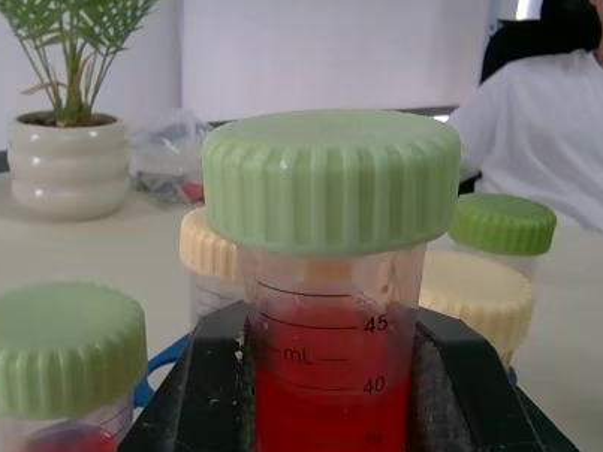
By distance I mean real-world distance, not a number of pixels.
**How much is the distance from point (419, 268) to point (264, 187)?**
approx. 26 millimeters

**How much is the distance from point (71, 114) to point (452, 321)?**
approx. 491 millimeters

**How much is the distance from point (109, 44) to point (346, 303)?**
approx. 487 millimeters

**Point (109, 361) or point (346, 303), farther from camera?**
point (109, 361)

